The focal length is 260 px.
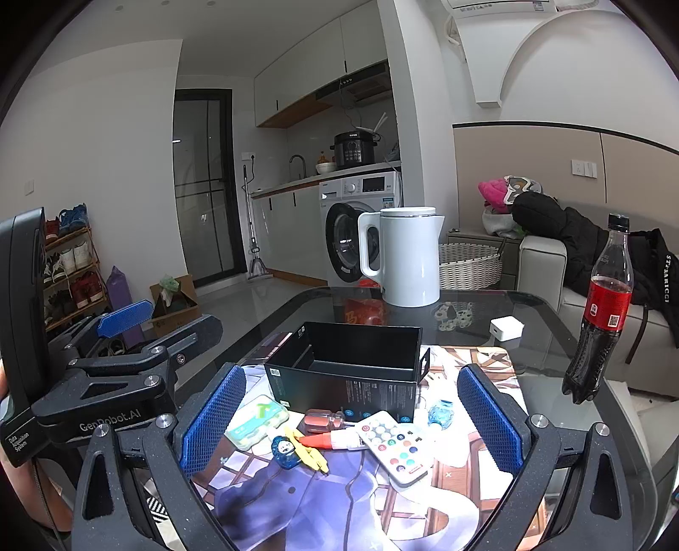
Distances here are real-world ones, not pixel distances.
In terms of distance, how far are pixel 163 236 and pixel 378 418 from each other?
6.088 ft

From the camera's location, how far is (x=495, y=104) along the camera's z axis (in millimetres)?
1158

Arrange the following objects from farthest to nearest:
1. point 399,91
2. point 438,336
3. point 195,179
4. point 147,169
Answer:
point 195,179, point 147,169, point 399,91, point 438,336

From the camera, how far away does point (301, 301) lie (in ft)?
2.33

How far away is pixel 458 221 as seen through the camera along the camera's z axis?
5.451 ft

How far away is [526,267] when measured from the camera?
77.7cm

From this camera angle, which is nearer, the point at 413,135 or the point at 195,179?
the point at 413,135

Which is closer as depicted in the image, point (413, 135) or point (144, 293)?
point (413, 135)

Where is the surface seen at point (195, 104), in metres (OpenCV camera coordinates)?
(-1.602, -1.943, 1.757)

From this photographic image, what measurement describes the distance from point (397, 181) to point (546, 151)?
3.330 ft

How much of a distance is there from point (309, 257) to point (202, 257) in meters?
1.14

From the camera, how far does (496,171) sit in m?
1.36

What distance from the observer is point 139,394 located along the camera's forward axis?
2.70 inches

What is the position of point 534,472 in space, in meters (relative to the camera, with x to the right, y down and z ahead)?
(0.050, 0.049, 0.045)

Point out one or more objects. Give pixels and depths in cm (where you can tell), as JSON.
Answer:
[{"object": "cola bottle", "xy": [601, 314]}, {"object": "black box", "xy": [346, 365], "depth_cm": 39.5}, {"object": "orange-tipped tube", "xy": [335, 442], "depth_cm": 23.9}, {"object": "printed mat", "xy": [323, 505], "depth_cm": 18.0}, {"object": "red insert", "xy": [324, 420], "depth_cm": 26.2}, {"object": "glass table", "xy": [548, 382]}]

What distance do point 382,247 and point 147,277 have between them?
1.67 meters

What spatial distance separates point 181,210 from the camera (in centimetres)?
201.5

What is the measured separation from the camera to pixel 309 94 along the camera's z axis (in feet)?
5.57
